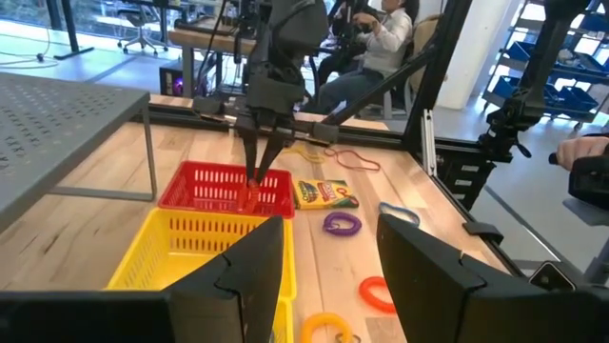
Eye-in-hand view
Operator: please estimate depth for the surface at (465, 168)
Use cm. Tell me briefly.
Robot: The surface at (465, 168) appears at a camera distance of 76.8 centimetres.
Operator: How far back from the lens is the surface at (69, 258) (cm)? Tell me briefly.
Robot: Relative to the camera, the surface at (69, 258) sits at a depth of 32.8 centimetres.
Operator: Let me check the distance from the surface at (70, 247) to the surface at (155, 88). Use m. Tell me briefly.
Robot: Straight-line distance, the surface at (70, 247) to the surface at (155, 88): 3.261 metres.
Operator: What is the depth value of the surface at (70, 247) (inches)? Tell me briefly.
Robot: The camera is separated from the surface at (70, 247) by 13.4 inches.
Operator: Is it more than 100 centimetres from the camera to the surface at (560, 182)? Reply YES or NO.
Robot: YES
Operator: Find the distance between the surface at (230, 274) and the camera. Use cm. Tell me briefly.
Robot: Measured from the camera, the surface at (230, 274) is 6.4 centimetres away.
